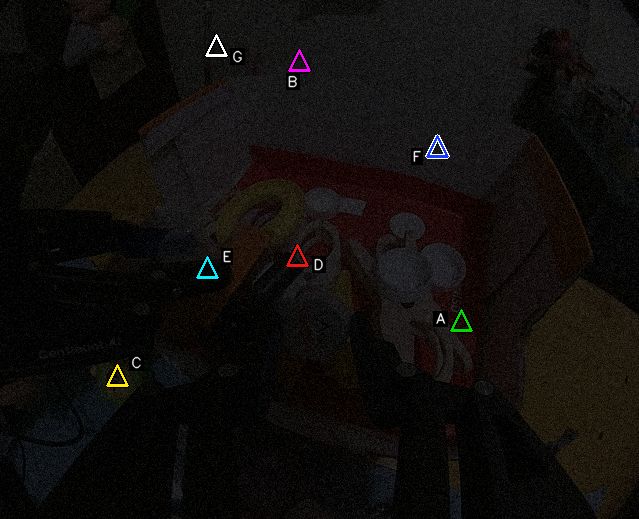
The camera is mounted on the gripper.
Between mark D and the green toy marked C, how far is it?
15.2 centimeters
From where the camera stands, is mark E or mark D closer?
mark E
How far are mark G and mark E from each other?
141.8 centimeters
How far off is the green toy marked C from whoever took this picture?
12.0 centimeters
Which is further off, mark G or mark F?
mark G
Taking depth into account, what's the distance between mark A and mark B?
117.2 centimeters
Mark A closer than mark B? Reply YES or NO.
YES
